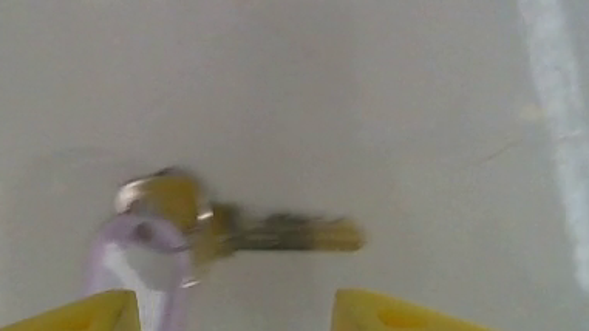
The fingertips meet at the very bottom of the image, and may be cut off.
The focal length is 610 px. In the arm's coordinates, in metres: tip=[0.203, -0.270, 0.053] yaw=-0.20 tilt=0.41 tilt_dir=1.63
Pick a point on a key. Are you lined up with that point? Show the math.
Key: at (226, 223)
Where the gripper would land: (255, 247)
Error right in the picture ≈ -0.006 m
Error up in the picture ≈ 0.005 m
Picture right, in the arm's axes = (cos(yaw), sin(yaw)) = (cos(-0.20), sin(-0.20)) = (0.980, -0.199)
Picture up, in the arm's axes = (-sin(yaw), cos(yaw)) = (0.199, 0.980)
Move = error right * picture right + error up * picture up = -0.006 * (0.980, -0.199) + 0.005 * (0.199, 0.980) = (-0.005, 0.006) m
New position = tip + move = (0.203, -0.270) + (-0.005, 0.006) = (0.198, -0.264) m
Length of the move = sqrt((-0.005)^2 + 0.006^2) = 0.008 m
Lined up (within 0.02 m)? 0.008 < 0.02, so yes
